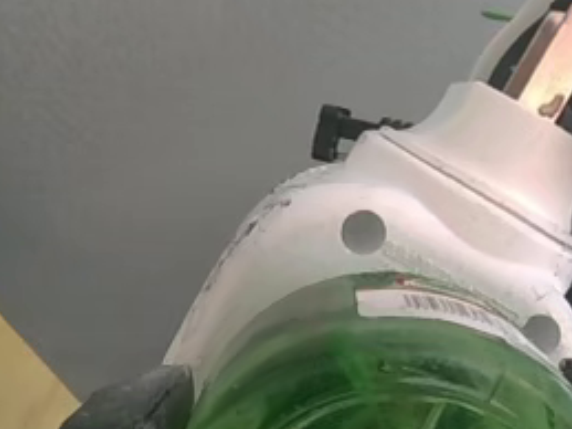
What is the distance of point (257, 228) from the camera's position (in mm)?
114

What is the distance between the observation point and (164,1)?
67.9 cm

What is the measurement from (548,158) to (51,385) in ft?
1.342

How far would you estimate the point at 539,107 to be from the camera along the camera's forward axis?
15.4 cm

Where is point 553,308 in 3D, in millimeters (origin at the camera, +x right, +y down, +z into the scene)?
(36, 13, 116)

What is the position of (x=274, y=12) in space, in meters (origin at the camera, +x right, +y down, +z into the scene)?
(-0.009, -0.153, 0.690)

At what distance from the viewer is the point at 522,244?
0.416ft

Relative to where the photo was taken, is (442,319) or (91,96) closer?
(442,319)

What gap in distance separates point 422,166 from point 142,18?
23.01 inches

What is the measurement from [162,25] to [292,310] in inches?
24.57

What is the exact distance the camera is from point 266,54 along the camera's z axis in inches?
27.73

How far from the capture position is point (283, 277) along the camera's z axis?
0.109 meters

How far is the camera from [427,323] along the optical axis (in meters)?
0.079

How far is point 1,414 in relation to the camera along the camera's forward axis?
43.3 cm

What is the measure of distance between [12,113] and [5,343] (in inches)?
10.99

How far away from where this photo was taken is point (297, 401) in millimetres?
77

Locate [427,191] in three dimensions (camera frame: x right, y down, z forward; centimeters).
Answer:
(2.0, -0.3, 12.7)

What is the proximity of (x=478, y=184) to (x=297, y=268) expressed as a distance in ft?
0.120

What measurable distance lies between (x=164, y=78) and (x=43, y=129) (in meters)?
0.106
